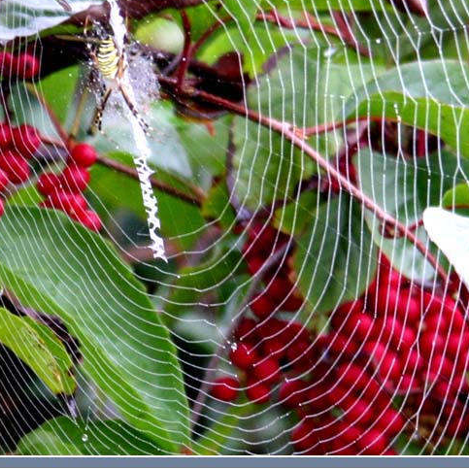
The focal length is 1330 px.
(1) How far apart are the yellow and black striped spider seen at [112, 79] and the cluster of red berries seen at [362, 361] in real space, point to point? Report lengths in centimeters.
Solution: 11.3 cm
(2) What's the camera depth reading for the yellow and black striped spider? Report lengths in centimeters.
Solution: 40.3 cm
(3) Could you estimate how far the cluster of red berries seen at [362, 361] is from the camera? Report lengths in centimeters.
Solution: 38.0 cm
